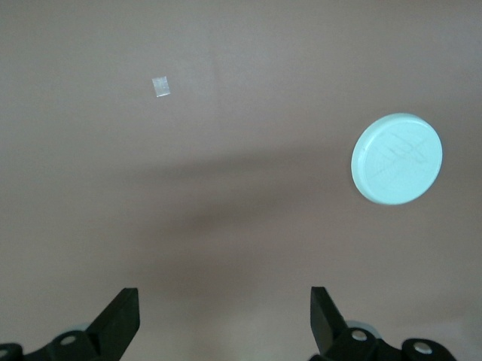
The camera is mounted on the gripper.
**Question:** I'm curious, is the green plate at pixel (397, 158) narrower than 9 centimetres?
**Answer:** no

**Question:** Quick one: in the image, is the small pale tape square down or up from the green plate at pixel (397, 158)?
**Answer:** up

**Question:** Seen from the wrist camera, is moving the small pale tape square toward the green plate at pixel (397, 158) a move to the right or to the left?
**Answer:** right

